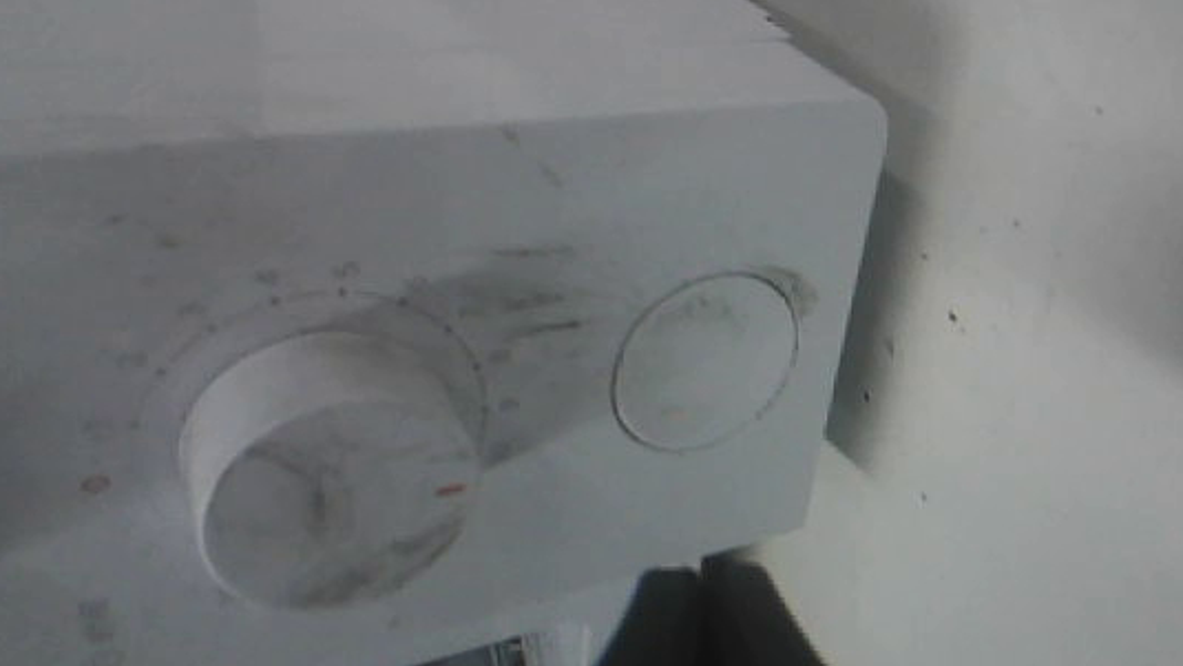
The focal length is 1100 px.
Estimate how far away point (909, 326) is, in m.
0.211
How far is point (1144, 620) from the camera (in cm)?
17.2
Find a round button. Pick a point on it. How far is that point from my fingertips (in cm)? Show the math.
Where the fingertips would meet: at (698, 647), depth ≈ 12.0 cm
Round button: at (708, 357), depth ≈ 18.5 cm
Ahead = object depth - fingertip depth = 18.5 - 12.0 = 6.5 cm
Right of the fingertips ≈ 0.2 cm
Down from the fingertips ≈ -3.2 cm
Total distance = sqrt(ahead^2 + right^2 + down^2) = sqrt(6.5^2 + 0.2^2 + (-3.2)^2) = 7.2 cm
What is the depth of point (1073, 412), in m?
0.177
